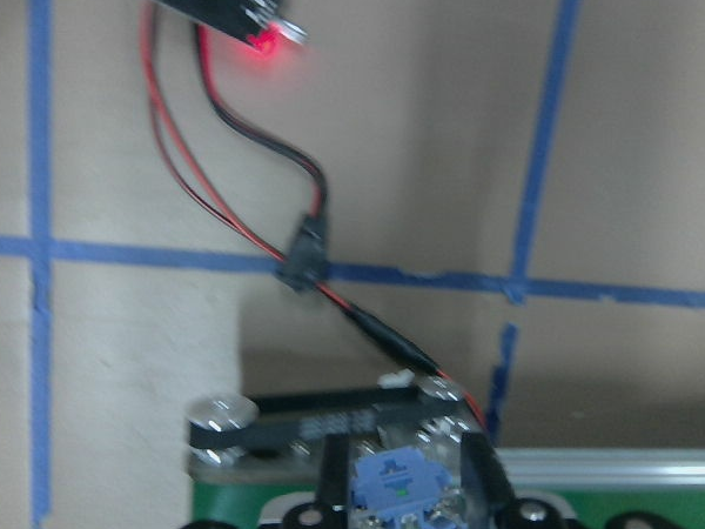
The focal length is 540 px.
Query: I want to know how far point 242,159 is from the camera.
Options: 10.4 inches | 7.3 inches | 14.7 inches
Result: 10.4 inches
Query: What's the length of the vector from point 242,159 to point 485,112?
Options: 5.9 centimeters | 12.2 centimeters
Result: 12.2 centimeters
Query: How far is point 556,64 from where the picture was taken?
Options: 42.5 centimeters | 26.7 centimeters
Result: 26.7 centimeters
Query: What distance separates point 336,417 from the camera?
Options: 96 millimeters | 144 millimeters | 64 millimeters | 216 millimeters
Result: 216 millimeters
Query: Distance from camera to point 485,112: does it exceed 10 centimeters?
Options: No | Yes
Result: Yes
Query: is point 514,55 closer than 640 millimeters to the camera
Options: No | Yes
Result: Yes
